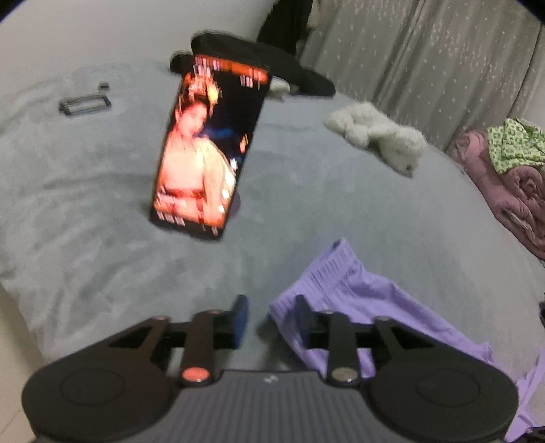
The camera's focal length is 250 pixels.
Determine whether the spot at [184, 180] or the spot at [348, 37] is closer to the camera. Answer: The spot at [184, 180]
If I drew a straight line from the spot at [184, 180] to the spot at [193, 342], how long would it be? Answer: About 16.8 centimeters
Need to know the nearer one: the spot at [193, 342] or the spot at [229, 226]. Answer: The spot at [193, 342]
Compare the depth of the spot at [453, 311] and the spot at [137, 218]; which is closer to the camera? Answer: The spot at [137, 218]
